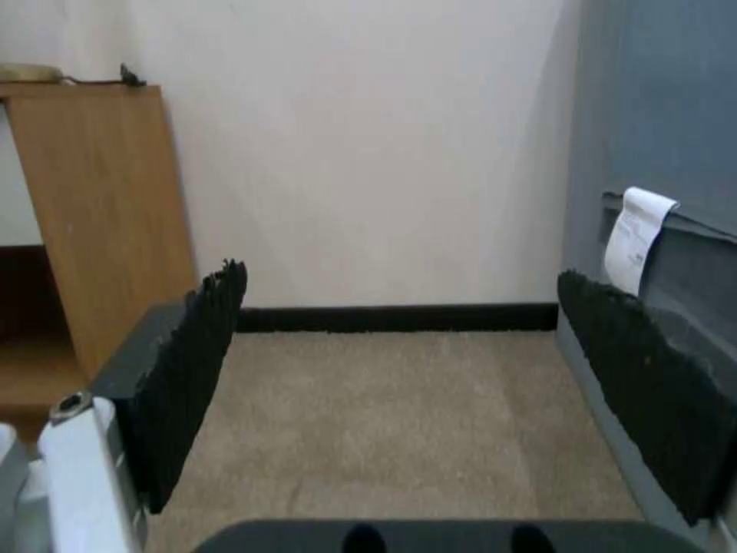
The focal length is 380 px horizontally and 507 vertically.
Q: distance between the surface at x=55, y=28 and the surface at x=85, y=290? 51.0 cm
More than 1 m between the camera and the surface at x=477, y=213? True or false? False
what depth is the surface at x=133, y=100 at It's roughly 70.5 cm from the lens.
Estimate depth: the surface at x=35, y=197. Close to 52.2 cm.
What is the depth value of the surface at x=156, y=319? Somewhere near 9.0 cm.
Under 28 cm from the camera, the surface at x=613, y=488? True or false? False
